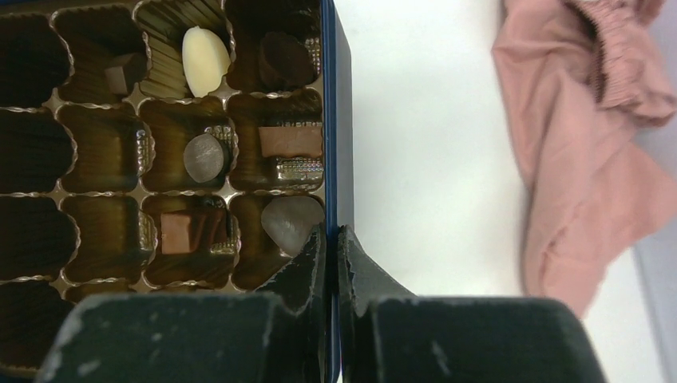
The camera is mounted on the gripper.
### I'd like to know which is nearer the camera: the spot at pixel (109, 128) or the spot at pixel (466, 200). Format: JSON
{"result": "spot at pixel (109, 128)"}

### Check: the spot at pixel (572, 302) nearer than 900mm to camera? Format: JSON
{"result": true}

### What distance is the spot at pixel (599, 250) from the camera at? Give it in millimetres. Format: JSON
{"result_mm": 368}

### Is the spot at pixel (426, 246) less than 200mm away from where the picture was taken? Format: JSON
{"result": false}

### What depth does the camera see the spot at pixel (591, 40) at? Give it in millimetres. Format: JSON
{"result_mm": 350}

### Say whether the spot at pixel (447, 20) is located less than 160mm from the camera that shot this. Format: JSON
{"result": false}

